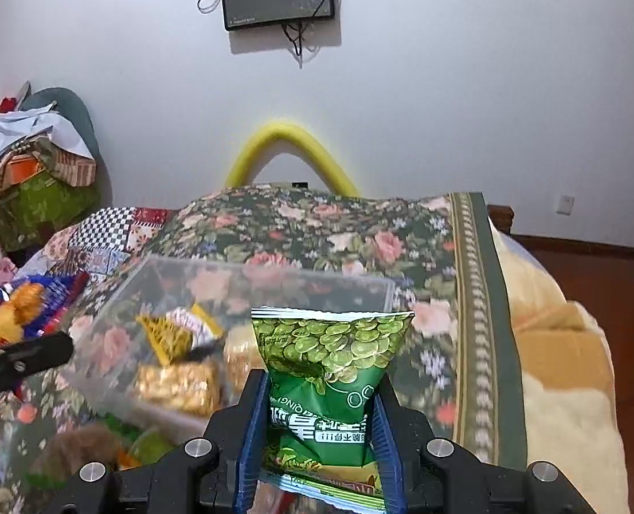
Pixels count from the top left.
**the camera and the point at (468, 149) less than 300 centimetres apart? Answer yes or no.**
Yes.

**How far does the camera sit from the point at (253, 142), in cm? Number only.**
135.7

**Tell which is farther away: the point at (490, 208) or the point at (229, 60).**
point at (229, 60)

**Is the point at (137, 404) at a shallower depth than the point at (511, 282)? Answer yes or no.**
Yes.

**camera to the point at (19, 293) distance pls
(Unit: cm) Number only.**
14.4

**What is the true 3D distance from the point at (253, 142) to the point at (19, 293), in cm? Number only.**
130.7

